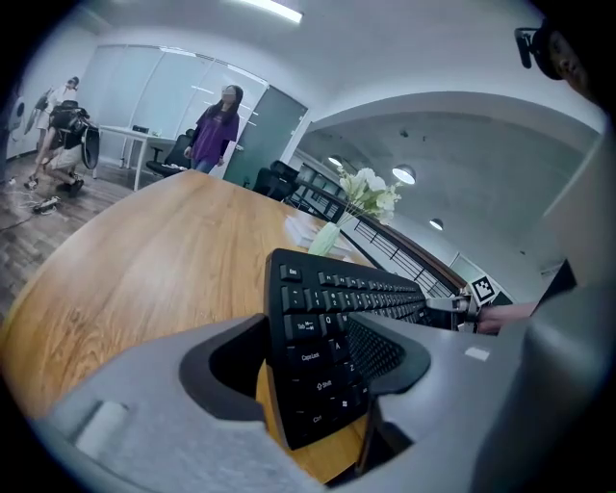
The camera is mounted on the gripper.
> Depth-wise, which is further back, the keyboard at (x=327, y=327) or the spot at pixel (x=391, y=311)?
spot at pixel (x=391, y=311)
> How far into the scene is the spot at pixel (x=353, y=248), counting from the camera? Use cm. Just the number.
84.1
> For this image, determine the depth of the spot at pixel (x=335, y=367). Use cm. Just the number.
9.0
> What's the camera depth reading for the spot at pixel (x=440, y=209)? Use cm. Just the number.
376.9
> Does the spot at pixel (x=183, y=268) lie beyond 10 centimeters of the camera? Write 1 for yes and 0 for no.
1
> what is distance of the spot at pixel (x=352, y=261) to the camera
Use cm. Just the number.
63.2
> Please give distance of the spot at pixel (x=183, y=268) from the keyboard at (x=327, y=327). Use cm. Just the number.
23.5
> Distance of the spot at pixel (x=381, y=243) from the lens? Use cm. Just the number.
592.3
